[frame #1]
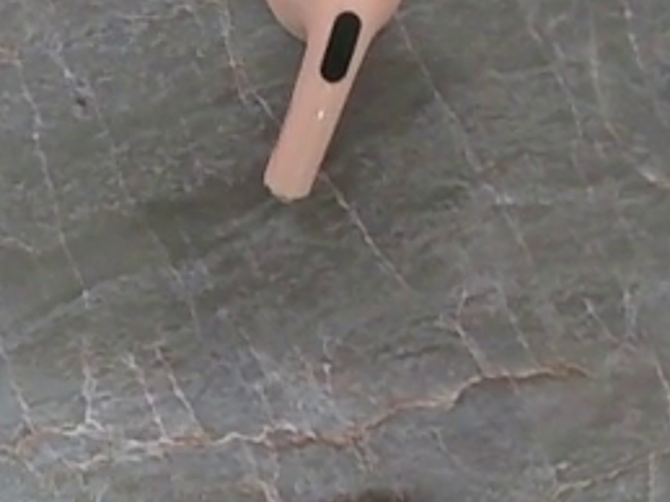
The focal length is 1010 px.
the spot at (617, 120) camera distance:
12.7 cm
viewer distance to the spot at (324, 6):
11.4 cm
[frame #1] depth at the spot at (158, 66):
12.7 cm
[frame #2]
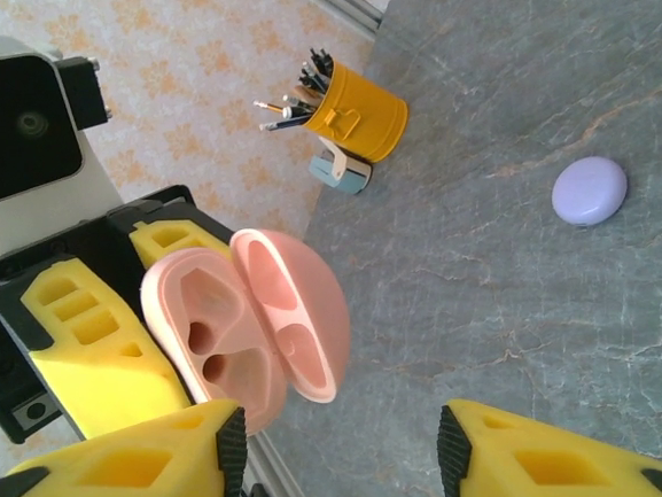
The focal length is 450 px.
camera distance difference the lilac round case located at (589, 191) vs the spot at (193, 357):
19.5 cm
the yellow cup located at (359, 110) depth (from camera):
54.0 cm
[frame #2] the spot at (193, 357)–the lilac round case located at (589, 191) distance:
29.2 cm
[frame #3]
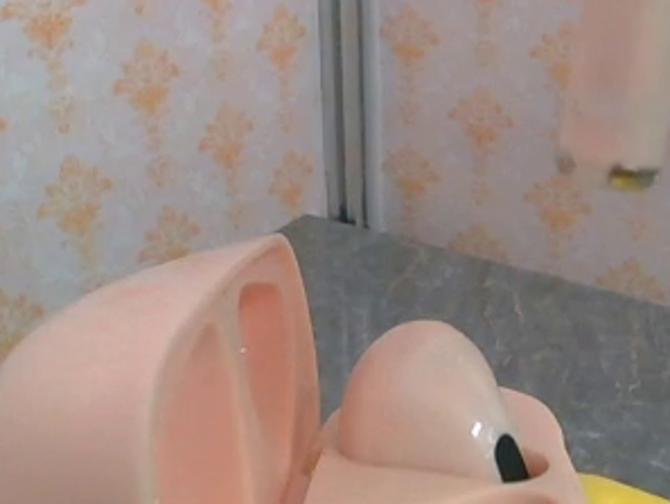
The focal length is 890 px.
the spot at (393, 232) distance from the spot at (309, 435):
75.0 cm
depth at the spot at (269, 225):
76.8 cm
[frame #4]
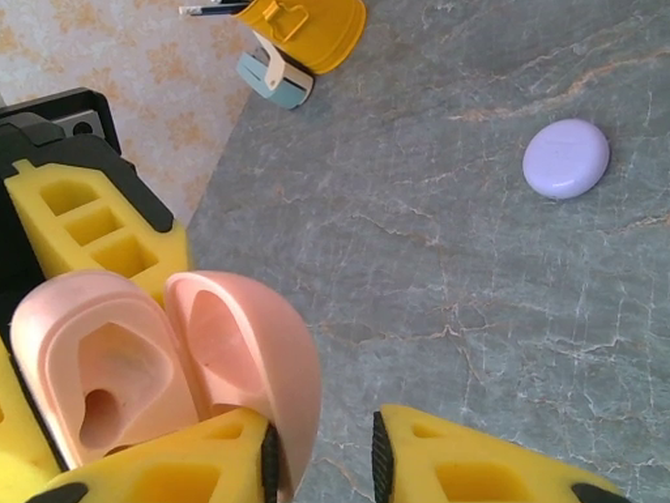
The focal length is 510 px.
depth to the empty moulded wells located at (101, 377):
8.2 cm
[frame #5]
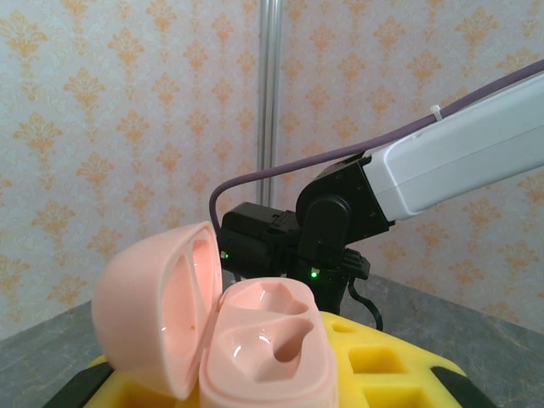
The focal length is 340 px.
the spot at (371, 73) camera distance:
65.6 cm
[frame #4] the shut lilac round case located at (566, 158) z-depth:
29.9 cm
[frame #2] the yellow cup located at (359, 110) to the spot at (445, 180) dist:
14.7 cm
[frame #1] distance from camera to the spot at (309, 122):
11.8 cm
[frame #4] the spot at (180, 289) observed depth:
8.5 cm
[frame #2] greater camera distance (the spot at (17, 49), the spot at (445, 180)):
The spot at (445, 180)
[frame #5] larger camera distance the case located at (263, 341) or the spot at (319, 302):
The spot at (319, 302)
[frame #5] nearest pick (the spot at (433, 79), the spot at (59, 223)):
The spot at (59, 223)
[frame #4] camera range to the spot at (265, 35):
50.6 cm
